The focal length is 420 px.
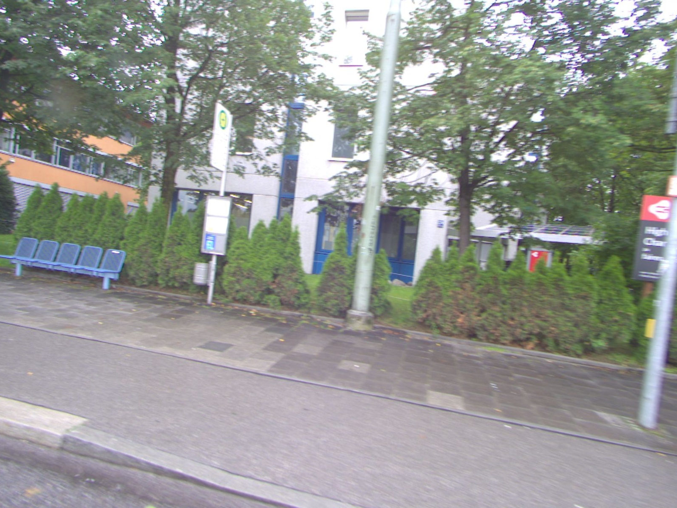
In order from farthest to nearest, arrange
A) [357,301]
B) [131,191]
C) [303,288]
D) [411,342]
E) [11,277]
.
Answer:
[131,191]
[11,277]
[303,288]
[357,301]
[411,342]

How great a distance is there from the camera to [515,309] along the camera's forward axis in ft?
22.0

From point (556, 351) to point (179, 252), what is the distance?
6.81m

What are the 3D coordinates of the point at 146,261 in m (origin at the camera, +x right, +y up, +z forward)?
(-3.78, -0.14, 8.12)

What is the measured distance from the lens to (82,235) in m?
8.48

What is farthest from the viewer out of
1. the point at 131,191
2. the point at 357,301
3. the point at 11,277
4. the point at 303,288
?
the point at 131,191

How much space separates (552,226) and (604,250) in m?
12.3

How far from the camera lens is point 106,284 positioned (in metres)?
8.05

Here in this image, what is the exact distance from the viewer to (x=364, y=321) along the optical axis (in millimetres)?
6937

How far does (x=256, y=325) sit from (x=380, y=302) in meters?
2.16

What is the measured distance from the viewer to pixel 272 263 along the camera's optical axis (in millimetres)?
7553

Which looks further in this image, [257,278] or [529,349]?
[257,278]

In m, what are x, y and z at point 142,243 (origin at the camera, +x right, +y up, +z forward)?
(-3.85, 0.20, 8.13)

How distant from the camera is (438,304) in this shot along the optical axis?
6.92 meters

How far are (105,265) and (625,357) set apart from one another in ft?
30.7

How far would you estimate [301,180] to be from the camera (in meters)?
16.6

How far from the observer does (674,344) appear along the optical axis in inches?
247

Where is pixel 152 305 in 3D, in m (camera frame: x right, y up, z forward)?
(-3.32, -0.88, 7.32)

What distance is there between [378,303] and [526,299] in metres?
2.35

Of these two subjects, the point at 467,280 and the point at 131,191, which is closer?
the point at 467,280

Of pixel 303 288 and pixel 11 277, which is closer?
pixel 303 288

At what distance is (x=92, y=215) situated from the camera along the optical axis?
341 inches

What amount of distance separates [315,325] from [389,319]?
138cm
